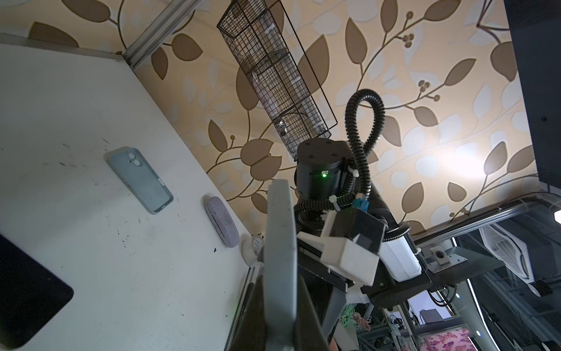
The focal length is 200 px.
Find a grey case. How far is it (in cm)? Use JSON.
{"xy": [125, 160], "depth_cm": 44.5}
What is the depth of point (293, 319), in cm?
6.3
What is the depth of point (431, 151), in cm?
62.8
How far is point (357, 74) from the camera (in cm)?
57.9
